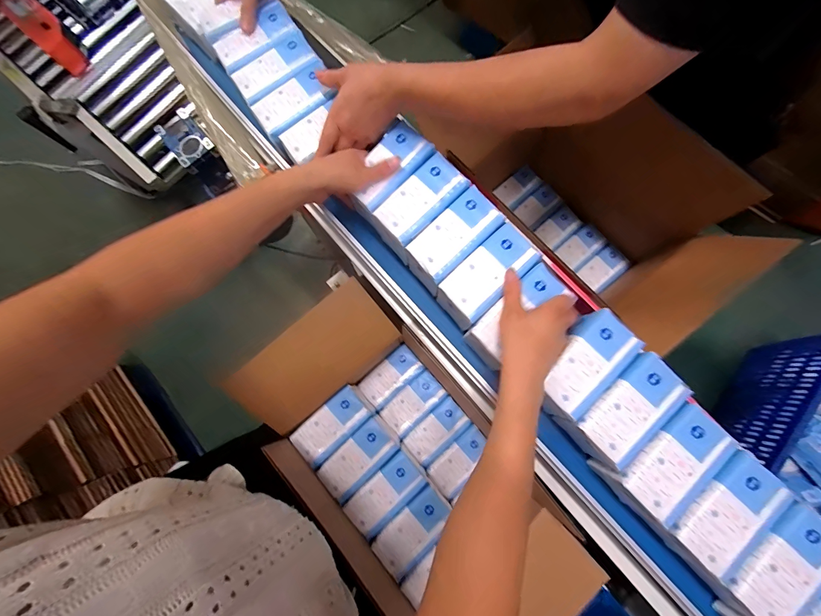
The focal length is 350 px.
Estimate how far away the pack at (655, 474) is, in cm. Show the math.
Opposite edges: (707, 413), (623, 501)
Actual size ≈ 14.2 cm
Size in the image = √((707 - 623)² + (501 - 413)²) = 122 px
Distance from the camera = focal length · actual size / size in the image = 350 · 14.2 / 122 = 40.7 cm
